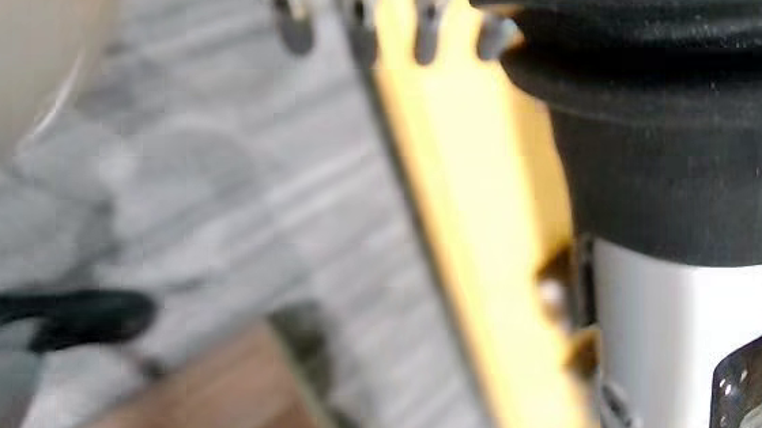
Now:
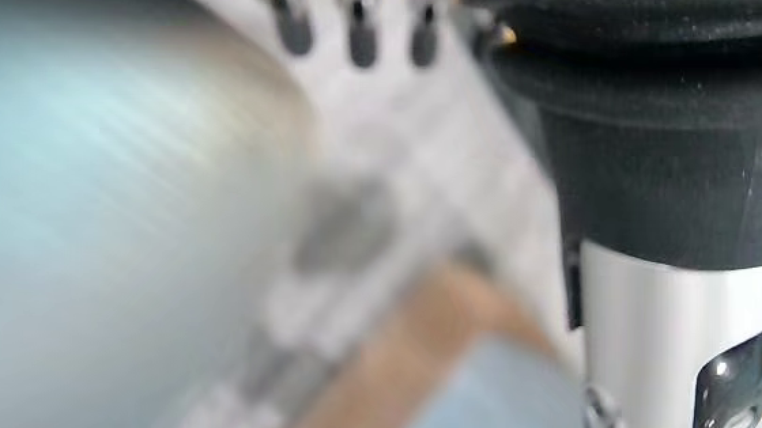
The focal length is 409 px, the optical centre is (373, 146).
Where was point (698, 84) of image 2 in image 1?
on the gripper
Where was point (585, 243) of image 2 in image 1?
on the gripper
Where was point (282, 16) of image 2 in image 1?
on the gripper
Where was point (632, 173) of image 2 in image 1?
on the gripper
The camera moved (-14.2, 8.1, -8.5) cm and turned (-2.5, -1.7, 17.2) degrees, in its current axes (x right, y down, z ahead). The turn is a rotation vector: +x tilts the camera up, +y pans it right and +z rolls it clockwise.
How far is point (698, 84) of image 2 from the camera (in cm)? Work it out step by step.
Match in image 1: it moves with the camera, so can't triangulate
Estimated depth: about 5.2 cm
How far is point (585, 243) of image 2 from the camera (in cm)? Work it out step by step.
Match in image 1: it moves with the camera, so can't triangulate
Estimated depth: about 8.2 cm
